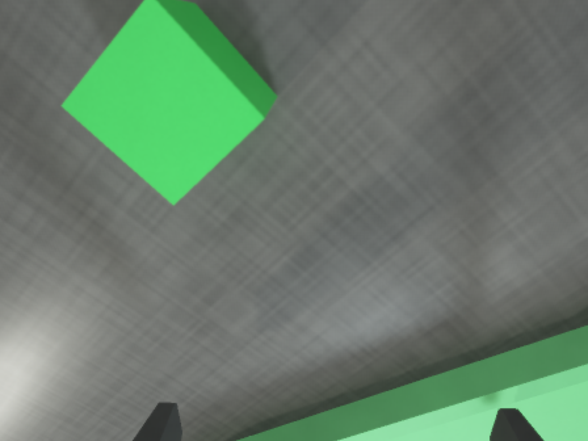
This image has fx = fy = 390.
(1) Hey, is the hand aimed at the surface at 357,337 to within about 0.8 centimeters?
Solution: No.
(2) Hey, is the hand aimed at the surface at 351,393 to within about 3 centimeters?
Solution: Yes.
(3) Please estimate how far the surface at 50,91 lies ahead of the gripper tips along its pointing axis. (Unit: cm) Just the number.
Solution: 1.7
